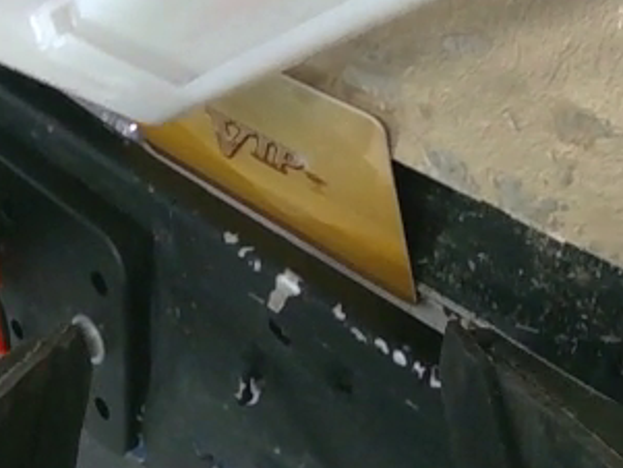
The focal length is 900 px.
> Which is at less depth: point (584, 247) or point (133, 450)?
The closer one is point (584, 247).
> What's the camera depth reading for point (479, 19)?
About 13.1 centimeters.
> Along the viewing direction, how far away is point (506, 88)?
13.2 centimeters.
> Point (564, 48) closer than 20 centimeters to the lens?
Yep.
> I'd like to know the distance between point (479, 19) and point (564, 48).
About 1.4 centimeters apart.
